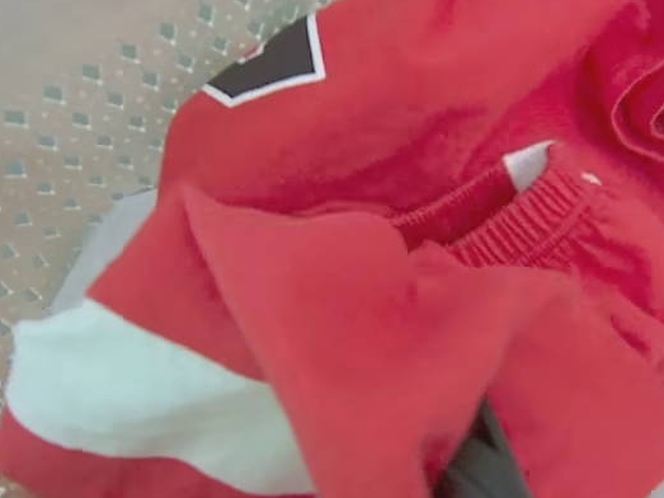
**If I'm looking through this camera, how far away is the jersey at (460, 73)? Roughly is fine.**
That's 19 cm.

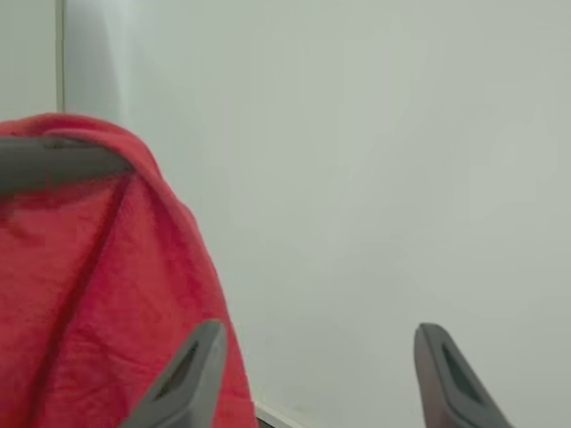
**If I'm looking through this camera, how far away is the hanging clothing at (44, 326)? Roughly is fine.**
That's 15 cm.

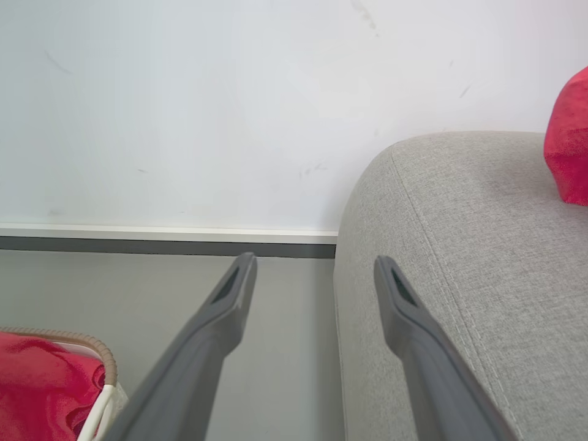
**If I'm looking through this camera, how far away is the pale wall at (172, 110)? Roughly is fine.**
That's 46 cm.

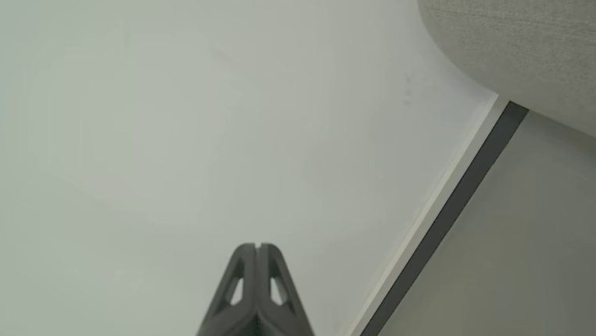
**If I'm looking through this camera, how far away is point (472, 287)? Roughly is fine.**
That's 63 cm.

